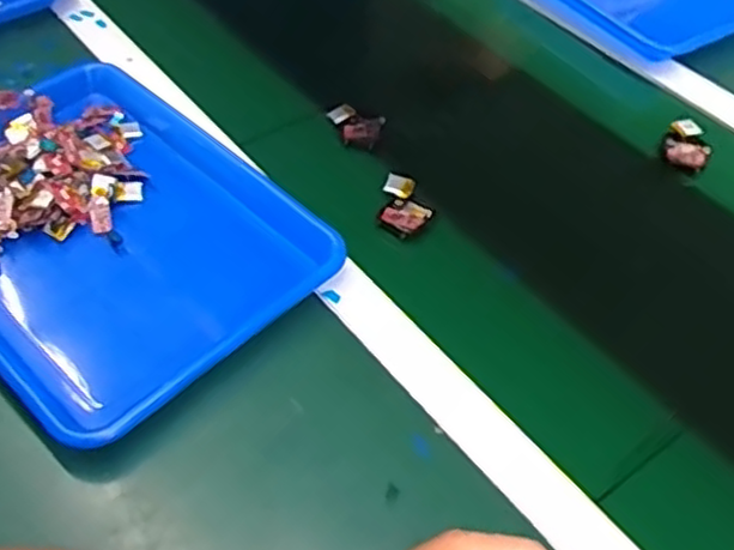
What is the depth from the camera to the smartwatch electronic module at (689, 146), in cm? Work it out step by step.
Edge pixels: (687, 117), (687, 173)
Real size across the line of sight ≈ 5.1 cm
Size in pixels = 173 - 117 = 56 px
Focal length ≈ 790 px
Depth = focal length * real size / size in pixels = 790 * 5.1 / 56 = 71.9 cm
